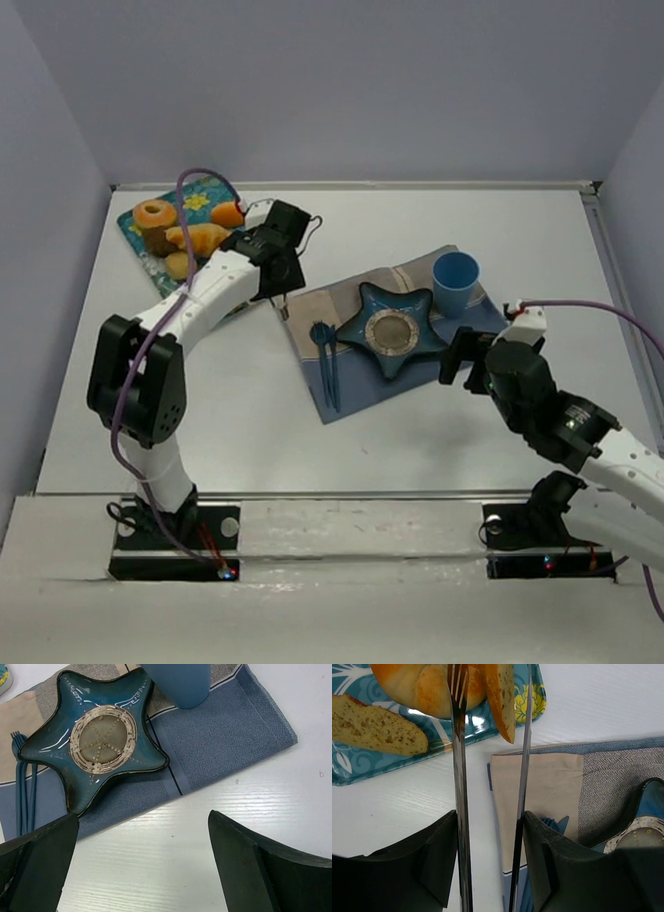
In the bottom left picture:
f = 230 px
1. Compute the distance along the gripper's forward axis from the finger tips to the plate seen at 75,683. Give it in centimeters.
24.8 centimeters.
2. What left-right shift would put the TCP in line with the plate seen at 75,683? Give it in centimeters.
10.4 centimeters left.
